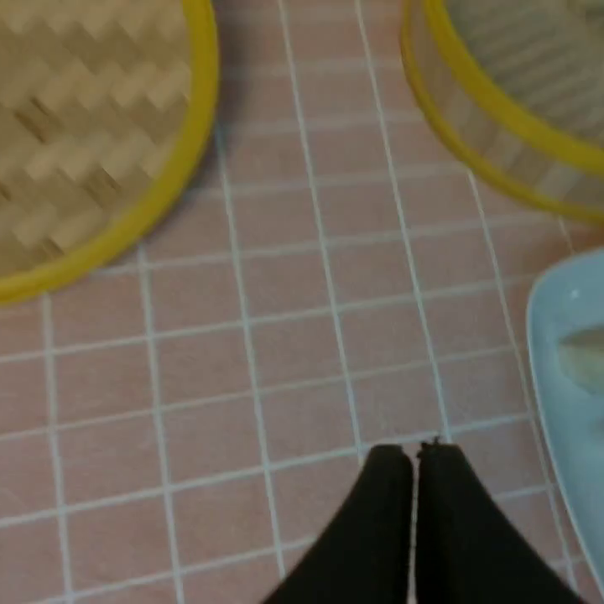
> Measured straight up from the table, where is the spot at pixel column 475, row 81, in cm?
6.3 centimeters
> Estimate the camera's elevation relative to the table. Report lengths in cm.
39.1 centimeters
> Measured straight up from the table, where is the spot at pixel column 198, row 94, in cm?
3.6 centimeters
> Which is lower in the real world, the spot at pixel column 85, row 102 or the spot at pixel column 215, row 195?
The spot at pixel column 215, row 195
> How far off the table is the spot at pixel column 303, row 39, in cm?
0.0 centimeters
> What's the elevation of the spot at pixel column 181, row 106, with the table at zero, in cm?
3.1 centimeters
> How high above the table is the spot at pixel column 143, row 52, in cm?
3.3 centimeters
